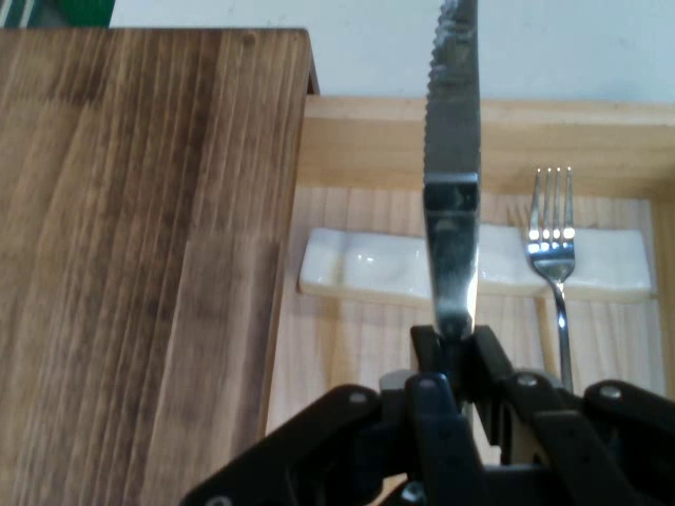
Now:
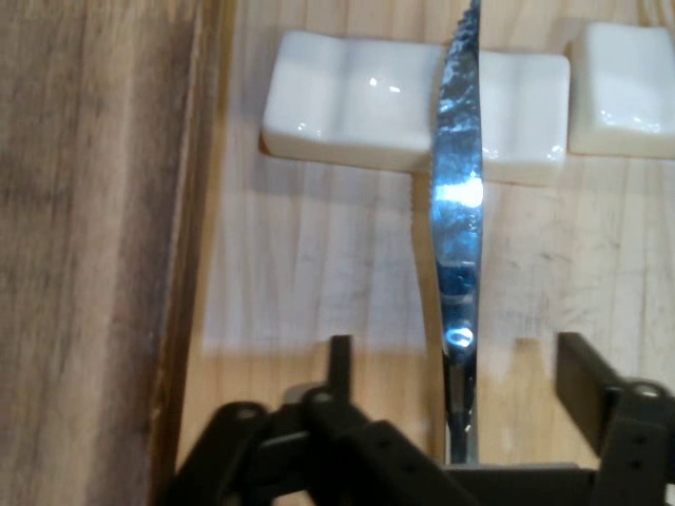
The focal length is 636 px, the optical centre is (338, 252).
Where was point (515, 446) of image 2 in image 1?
hidden
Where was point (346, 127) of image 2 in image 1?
[345, 279]
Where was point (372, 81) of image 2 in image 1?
[359, 255]
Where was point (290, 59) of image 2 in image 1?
[316, 242]
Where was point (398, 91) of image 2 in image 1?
[374, 260]
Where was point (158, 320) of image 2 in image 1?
[262, 366]
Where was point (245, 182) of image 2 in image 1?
[288, 309]
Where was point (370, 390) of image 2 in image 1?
hidden
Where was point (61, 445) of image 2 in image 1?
[222, 418]
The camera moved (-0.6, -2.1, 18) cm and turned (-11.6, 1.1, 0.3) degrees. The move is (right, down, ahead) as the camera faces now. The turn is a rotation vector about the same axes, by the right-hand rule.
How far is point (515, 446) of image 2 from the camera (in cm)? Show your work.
Match in image 1: hidden, so can't triangulate
Depth by eye ≈ 22.7 cm
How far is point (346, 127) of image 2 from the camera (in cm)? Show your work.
Match in image 1: (345, 279)
Lens distortion: small
With the camera's turn undone = (345, 279) rotated by (11.6, -1.1, -0.3) degrees = (333, 149)
Disparity in y = 149 - 127 = 22 px
Pixels from centre = 149 - 252 = -103 px
Depth = (focal length · move down - pixels from centre · move ahead) / disparity = (636 · (-2.1) - (-103) · 18) / 22 = (-1335.6 - (-1854)) / 22 = 518.4 / 22 = 23.6 cm
